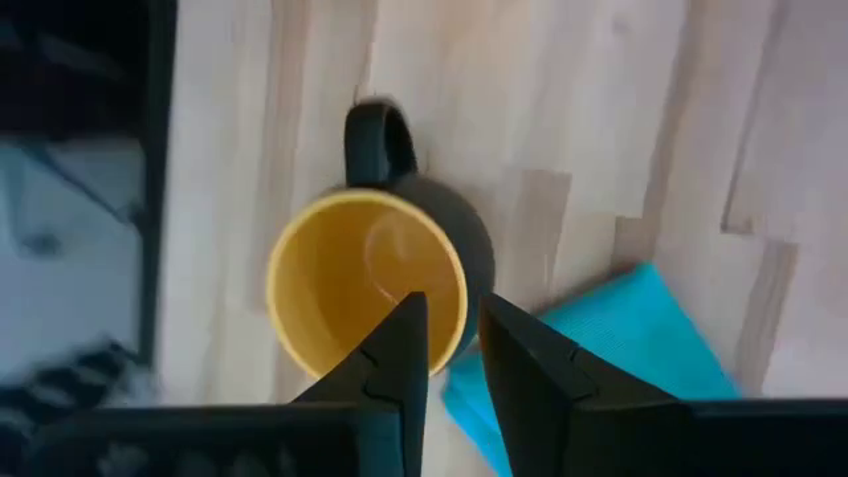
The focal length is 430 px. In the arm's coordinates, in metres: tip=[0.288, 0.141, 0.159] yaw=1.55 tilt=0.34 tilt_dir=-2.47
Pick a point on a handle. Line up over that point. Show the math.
Handle: pixel (378, 139)
Spot straight below the gripper: (500, 242)
Gap right in the picture ≈ -0.052 m
Gap up in the picture ≈ 0.055 m
Picture right, in the arm's axes = (cos(yaw), sin(yaw)) = (cos(1.55), sin(1.55)) = (0.021, 1.000)
Picture up, in the arm's axes = (-sin(yaw), cos(yaw)) = (-1.000, 0.021)
Move = gap right × picture right + gap up × picture up = -0.052 × (0.021, 1.000) + 0.055 × (-1.000, 0.021) = (-0.056, -0.051) m
New position = tip + move = (0.288, 0.141) + (-0.056, -0.051) = (0.232, 0.090) m
Distance to move = √((-0.056)² + (-0.051)²) = 0.076 m
Lined up before the move (within 0.02 m)? 0.076 ≥ 0.02, so no
